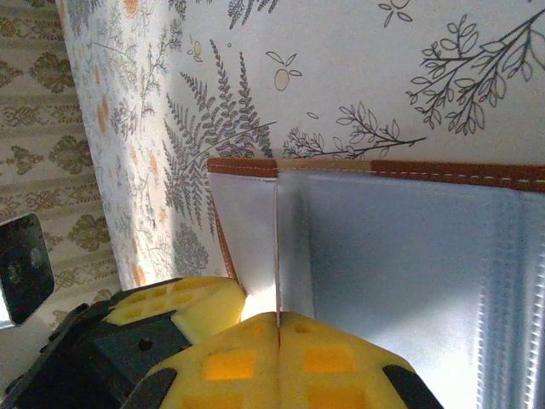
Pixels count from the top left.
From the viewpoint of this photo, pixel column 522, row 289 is 0.072 metres away.
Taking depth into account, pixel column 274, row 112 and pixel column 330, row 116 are 0.031 metres apart.
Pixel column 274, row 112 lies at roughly 0.133 metres from the camera.
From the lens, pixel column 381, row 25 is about 0.089 metres away.
